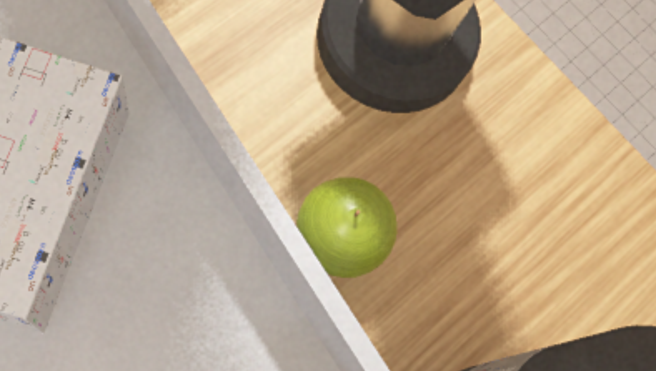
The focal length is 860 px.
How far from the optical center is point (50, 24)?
0.66 meters

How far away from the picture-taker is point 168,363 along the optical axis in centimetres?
59.9

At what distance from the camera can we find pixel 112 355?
0.59 metres

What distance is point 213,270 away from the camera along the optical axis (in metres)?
0.62

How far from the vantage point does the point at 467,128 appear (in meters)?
0.69
